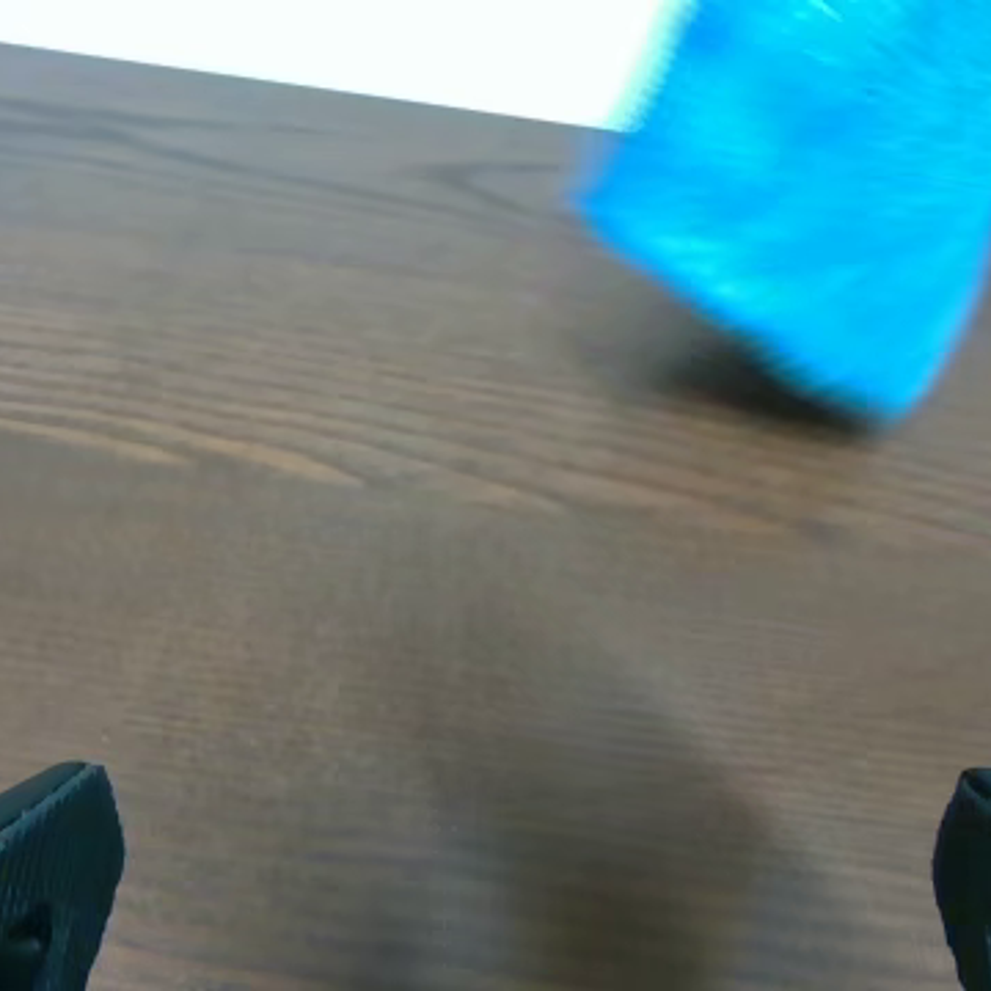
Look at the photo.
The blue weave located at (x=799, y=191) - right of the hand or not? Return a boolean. True
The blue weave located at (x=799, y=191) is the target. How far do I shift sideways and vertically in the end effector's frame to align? Right by 9.1 centimeters and up by 3.4 centimeters
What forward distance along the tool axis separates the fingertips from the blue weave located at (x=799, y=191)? 23.6 centimeters
